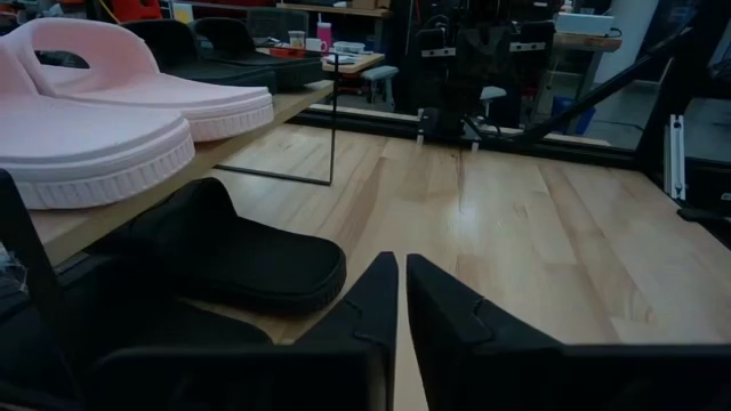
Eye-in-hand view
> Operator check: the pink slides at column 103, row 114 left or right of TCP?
left
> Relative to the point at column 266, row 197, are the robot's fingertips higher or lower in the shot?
Lower
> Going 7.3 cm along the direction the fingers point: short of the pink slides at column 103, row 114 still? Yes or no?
Yes
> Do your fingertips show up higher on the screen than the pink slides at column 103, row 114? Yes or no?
No
